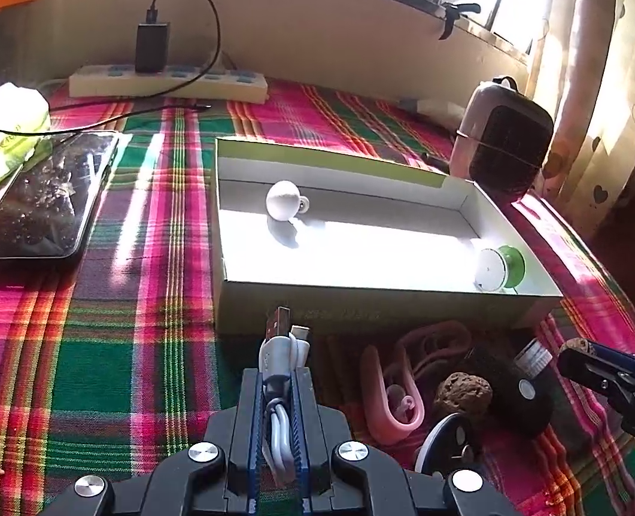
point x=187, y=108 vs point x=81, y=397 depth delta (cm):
25.3
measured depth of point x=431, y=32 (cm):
56.0
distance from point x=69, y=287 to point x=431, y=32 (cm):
67.8
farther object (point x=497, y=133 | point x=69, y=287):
point x=497, y=133
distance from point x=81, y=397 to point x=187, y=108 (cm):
34.6
